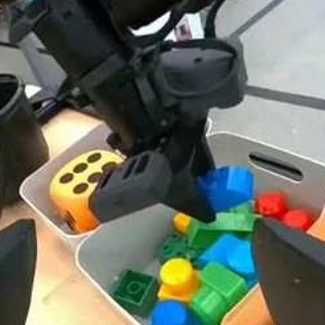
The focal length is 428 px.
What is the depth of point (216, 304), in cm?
30.8
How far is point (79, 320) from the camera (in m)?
0.41
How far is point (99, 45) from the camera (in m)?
0.29
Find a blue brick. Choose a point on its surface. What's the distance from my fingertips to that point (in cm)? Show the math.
Where the fingertips would meet: at (144, 235), depth: about 10.9 cm
Blue brick: at (230, 181), depth: about 34.2 cm
Forward = object depth - fingertip depth = 34.2 - 10.9 = 23.3 cm
Right of the fingertips: about 9.2 cm
Down from the fingertips: about -0.4 cm
Straight-line distance = sqrt(forward^2 + right^2 + down^2) = sqrt(23.3^2 + 9.2^2 + (-0.4)^2) = 25.1 cm
